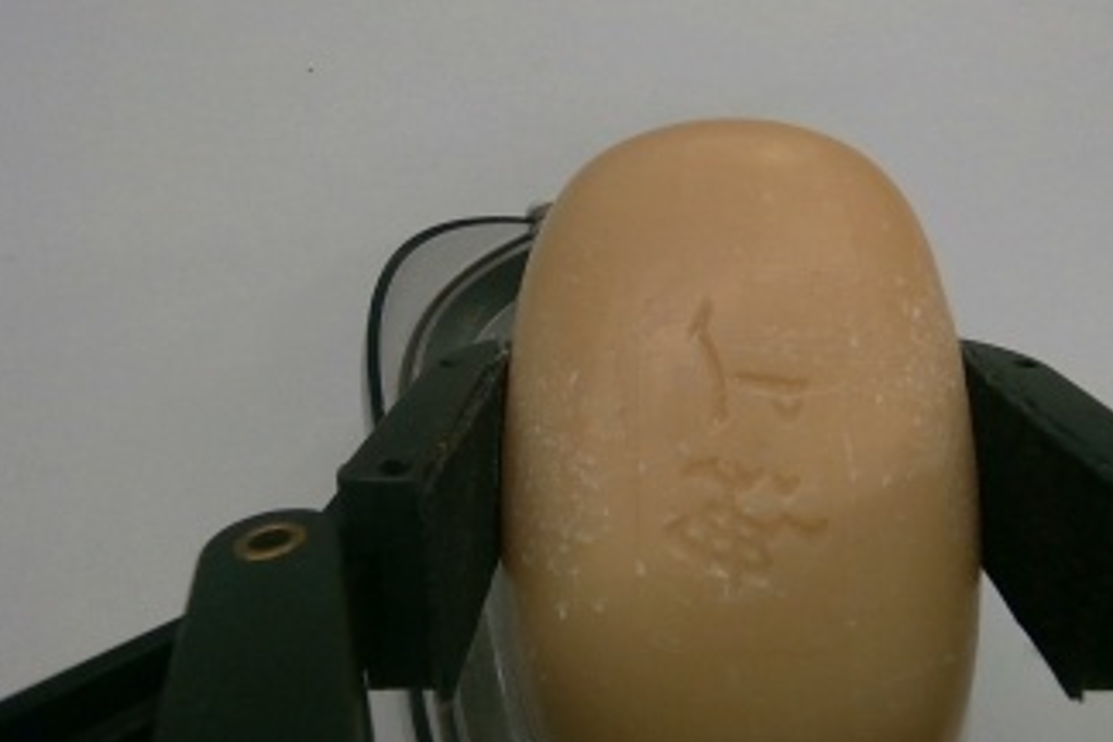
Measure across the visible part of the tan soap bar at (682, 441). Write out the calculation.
True size ≈ 5.2 cm
Edges: (506, 441), (970, 441)
Apparent size = 970 - 506 = 464 px
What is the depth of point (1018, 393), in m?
0.083
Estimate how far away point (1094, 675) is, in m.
0.071
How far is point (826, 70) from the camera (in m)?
0.242
